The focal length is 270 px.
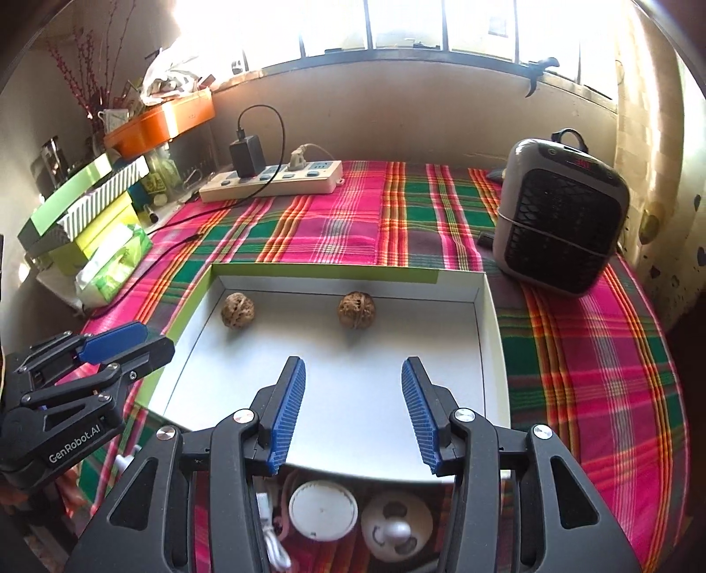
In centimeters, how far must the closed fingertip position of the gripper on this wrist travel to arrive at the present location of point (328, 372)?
6.3

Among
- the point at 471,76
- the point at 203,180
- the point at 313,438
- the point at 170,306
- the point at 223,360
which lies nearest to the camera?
the point at 313,438

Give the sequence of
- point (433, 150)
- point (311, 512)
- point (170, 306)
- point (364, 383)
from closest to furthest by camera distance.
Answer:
point (311, 512), point (364, 383), point (170, 306), point (433, 150)

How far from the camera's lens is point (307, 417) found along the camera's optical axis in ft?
0.543

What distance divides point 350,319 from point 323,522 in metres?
0.134

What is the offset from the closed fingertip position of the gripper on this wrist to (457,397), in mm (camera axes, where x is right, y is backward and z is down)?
(70, -34, 31)

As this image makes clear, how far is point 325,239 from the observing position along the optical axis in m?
0.294

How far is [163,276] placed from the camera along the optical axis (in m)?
0.287

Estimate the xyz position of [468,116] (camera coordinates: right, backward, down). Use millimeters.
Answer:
(218, -389, -333)

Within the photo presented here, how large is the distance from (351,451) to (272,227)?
26.9 cm

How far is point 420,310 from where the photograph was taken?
21.3 centimetres

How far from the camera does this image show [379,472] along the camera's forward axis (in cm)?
13.7

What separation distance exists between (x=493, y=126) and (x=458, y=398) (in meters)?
0.487

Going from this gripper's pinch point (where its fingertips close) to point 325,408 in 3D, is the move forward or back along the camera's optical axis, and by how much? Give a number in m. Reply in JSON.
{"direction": "forward", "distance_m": 0.040}

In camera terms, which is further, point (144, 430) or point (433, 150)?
point (433, 150)

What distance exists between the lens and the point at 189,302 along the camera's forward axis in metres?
0.204

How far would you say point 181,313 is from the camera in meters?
0.194

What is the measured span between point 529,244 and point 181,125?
0.596m

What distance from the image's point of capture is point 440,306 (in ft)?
0.699

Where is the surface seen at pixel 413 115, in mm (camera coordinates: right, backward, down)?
(118, -421, -339)

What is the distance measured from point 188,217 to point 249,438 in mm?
435

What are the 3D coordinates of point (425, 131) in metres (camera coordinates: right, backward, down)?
(0.142, -0.438, -0.314)

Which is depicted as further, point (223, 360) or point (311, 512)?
point (223, 360)

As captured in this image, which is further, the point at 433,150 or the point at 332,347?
the point at 433,150

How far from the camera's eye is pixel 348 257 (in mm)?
269

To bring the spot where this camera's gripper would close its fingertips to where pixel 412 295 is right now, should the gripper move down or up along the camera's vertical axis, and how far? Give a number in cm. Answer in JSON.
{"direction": "up", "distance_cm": 3.7}

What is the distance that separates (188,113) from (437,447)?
627 millimetres
